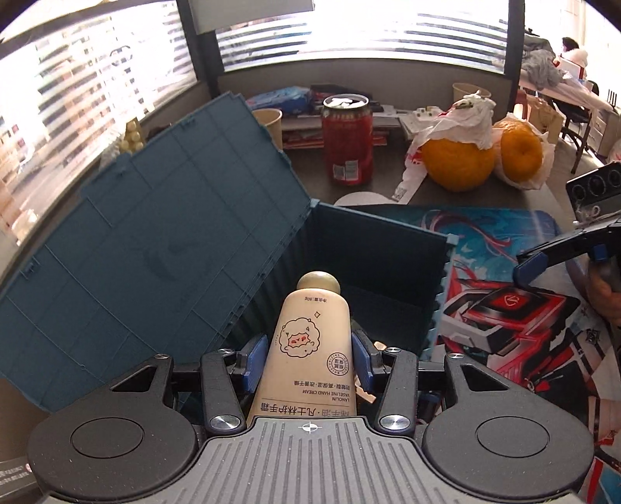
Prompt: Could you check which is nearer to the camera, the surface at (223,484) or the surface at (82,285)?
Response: The surface at (223,484).

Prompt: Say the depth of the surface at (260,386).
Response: 0.102 m.

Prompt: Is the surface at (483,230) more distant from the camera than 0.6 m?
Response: Nope.

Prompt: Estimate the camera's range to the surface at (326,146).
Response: 0.342 m.

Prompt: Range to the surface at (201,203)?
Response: 0.145 m.

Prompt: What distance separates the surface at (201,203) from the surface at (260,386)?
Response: 0.099 m.

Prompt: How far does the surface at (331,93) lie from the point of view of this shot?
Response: 0.437 m.

